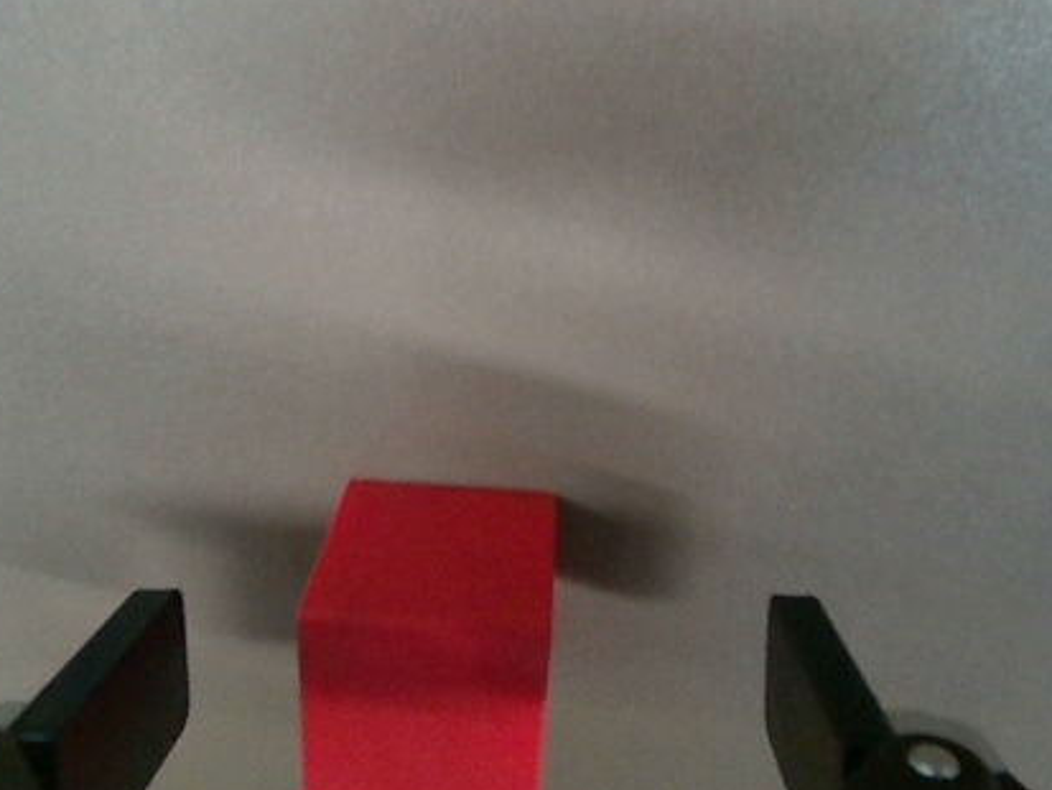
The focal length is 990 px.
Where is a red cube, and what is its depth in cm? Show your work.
Position in the image: (426, 610)
Endpoints: (299, 639), (548, 657)
Size in the image = sqrt((548 - 299)^2 + (657 - 639)^2) = 250 px
Actual size ≈ 3.3 cm
Depth = focal length * actual size / size in the image = 990 * 3.3 / 250 = 13.1 cm
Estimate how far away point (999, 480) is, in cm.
15.1
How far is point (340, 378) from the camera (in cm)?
14.9
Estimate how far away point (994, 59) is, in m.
0.129
